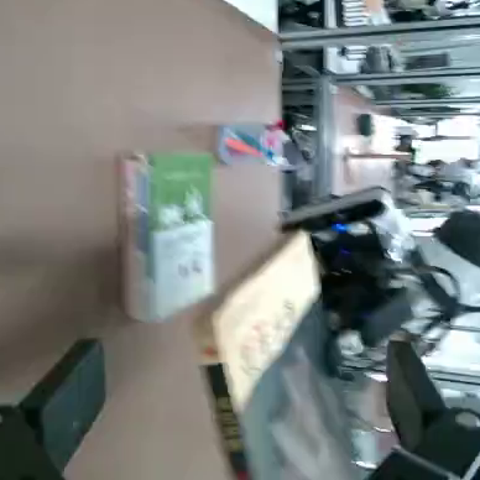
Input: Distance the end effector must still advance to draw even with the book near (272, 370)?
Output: 0.136 meters
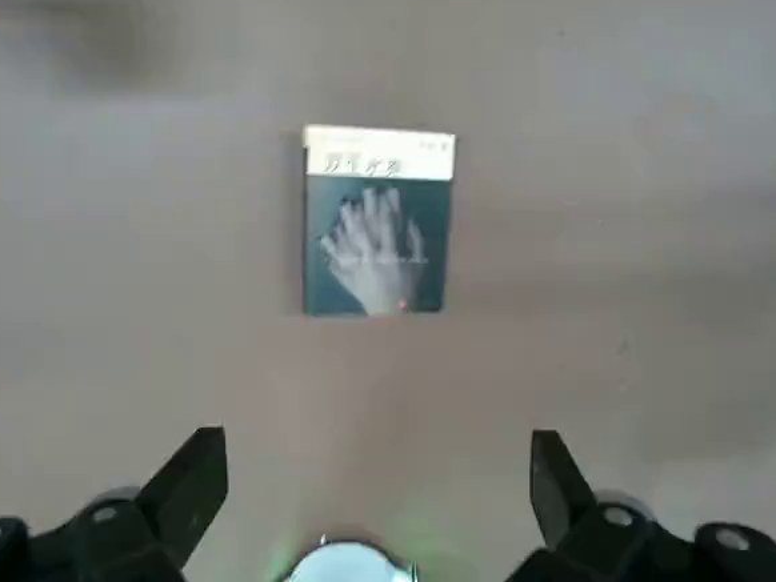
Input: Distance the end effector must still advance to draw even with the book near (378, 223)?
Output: 0.438 meters
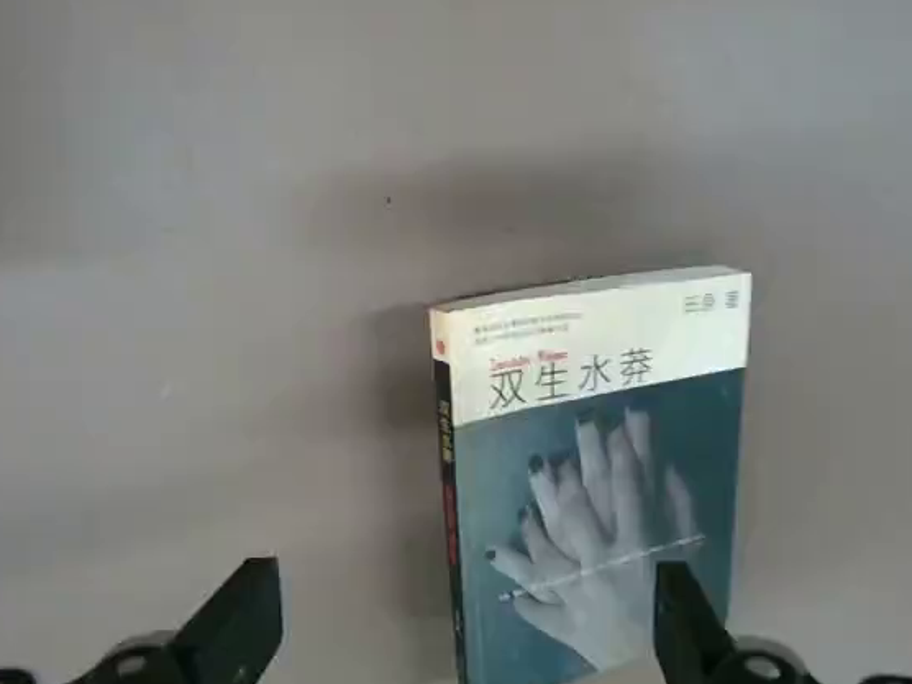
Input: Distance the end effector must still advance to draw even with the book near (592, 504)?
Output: 0.160 meters
